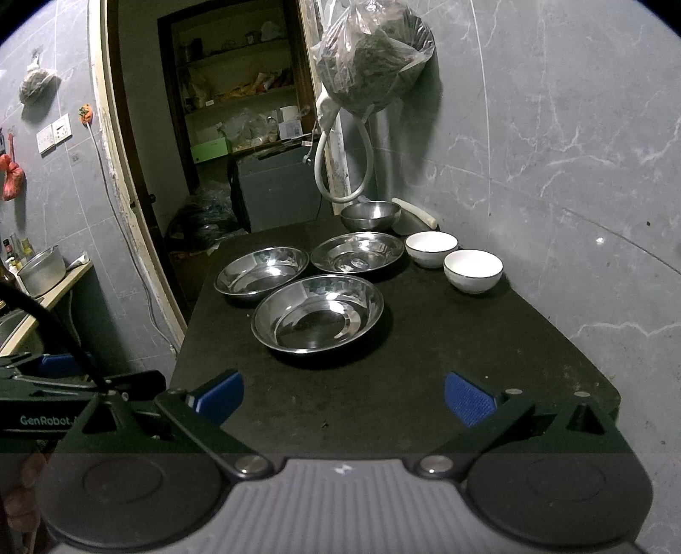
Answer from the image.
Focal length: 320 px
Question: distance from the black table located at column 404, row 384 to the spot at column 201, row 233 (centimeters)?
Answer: Around 180.2 centimeters.

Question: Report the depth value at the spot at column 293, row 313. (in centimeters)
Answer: Around 43.8 centimeters.

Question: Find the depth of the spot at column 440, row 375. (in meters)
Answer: Around 0.315 meters.

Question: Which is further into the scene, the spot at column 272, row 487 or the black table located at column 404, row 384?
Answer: The black table located at column 404, row 384.

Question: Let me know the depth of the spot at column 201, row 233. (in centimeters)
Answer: Around 177.1 centimeters.

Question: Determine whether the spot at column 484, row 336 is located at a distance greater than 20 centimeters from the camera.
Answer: Yep.

